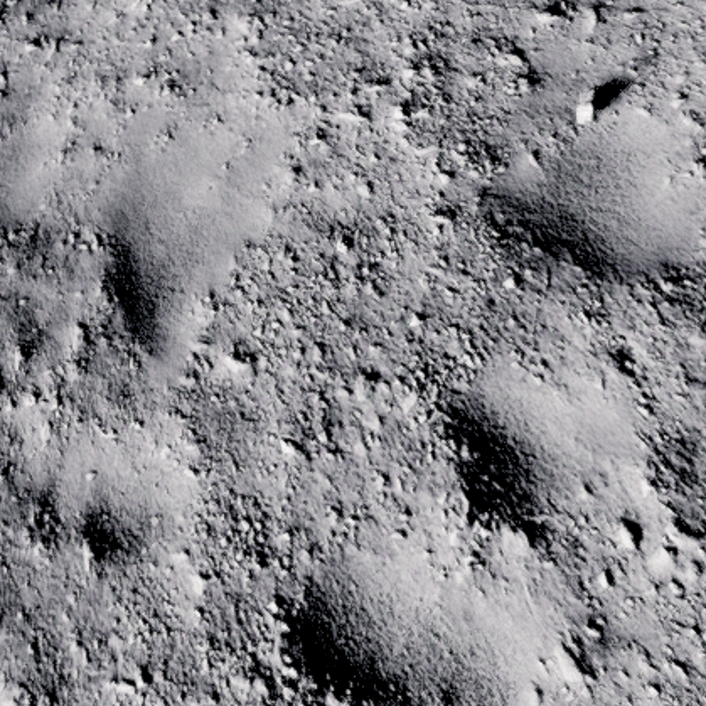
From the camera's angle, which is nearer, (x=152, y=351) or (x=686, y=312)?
(x=686, y=312)

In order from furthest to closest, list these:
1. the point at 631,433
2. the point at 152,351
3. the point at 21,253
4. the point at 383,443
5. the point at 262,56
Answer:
the point at 21,253 > the point at 262,56 > the point at 152,351 > the point at 383,443 > the point at 631,433

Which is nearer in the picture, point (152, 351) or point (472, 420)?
point (472, 420)

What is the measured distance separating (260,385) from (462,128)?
5.92ft

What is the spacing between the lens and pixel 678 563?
210 cm

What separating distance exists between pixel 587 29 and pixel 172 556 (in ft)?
11.8

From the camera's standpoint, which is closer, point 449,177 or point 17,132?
point 449,177

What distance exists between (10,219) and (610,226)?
3941 mm

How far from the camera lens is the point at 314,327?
9.62 feet

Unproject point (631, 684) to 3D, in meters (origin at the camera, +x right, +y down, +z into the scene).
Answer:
(1.06, 1.23, 2.09)

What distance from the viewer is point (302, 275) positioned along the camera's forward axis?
303 centimetres

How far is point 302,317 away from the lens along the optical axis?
9.75 feet

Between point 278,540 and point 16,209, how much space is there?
3.03 meters

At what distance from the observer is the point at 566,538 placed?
2.27 meters

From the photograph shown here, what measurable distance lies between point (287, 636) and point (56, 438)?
1.74 meters

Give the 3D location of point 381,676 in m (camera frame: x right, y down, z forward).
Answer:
(0.14, 1.32, 2.44)

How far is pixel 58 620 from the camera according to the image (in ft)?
10.1

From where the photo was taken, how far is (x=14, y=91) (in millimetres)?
4372

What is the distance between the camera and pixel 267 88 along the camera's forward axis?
348 centimetres

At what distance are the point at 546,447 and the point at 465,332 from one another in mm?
647

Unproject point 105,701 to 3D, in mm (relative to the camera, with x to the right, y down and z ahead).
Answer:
(-1101, 1563, 2867)

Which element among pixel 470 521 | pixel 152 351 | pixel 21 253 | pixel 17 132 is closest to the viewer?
pixel 470 521

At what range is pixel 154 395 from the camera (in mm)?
3192
